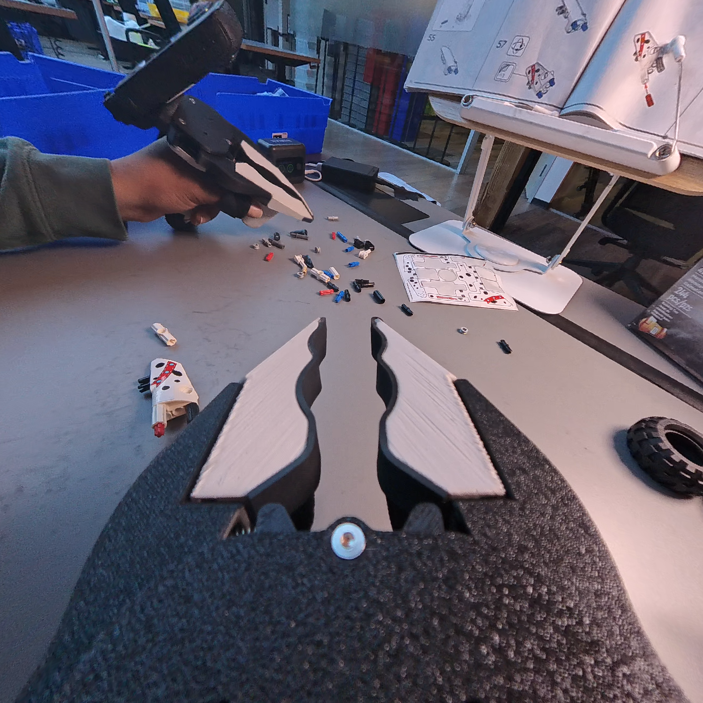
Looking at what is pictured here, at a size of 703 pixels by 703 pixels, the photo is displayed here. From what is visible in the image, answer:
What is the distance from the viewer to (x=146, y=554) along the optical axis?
53 millimetres

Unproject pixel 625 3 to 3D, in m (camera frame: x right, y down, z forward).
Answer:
(0.243, -0.308, 0.261)

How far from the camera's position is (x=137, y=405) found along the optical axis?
0.19 meters

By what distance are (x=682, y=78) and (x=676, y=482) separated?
32.6 centimetres

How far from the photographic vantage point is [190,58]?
0.729 feet

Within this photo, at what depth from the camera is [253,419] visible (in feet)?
0.27

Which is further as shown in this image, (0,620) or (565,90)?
(565,90)

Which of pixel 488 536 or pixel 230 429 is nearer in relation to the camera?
pixel 488 536

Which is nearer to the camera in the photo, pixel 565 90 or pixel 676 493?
pixel 676 493

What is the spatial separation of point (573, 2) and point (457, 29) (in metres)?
0.11

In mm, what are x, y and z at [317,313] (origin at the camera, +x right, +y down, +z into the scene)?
(-33, -37, 290)

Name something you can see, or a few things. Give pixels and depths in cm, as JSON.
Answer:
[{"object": "scatter", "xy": [323, 270], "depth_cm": 34.6}, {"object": "open instruction book", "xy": [551, 57], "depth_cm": 28.9}, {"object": "white connector", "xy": [163, 334], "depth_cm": 23.1}, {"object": "white spotted sub-assembly", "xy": [167, 388], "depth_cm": 19.2}, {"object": "black tyre", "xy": [669, 460], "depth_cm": 20.2}]

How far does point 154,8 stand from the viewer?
3643 mm

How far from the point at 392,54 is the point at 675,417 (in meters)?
5.45

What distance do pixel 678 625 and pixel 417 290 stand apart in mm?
299

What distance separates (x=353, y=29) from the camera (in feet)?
13.27

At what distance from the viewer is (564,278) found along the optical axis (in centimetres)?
42.4

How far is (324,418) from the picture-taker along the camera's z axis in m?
0.21
